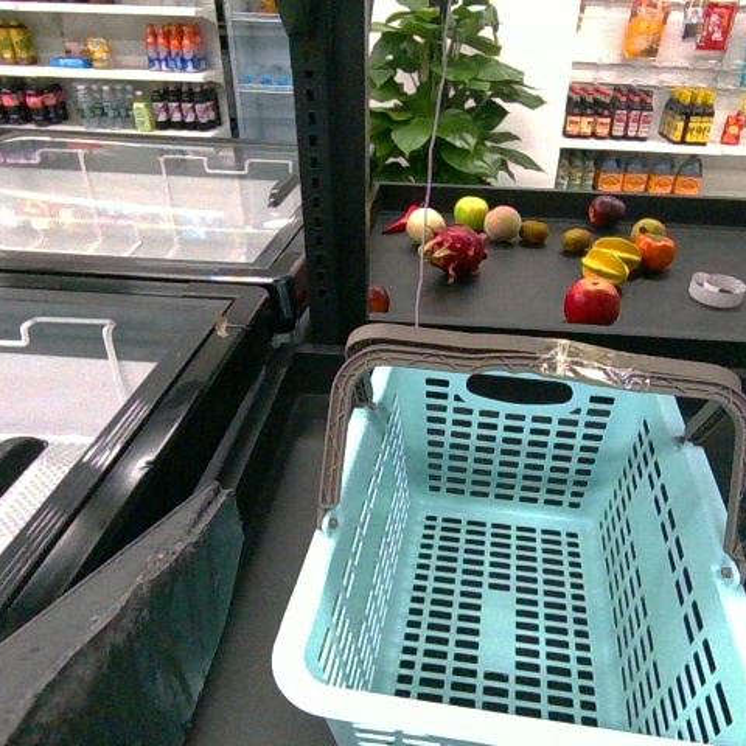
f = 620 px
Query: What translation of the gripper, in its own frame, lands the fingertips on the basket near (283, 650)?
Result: Left 91 millimeters, down 248 millimeters, forward 154 millimeters
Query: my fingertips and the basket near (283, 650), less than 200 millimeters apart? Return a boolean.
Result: False
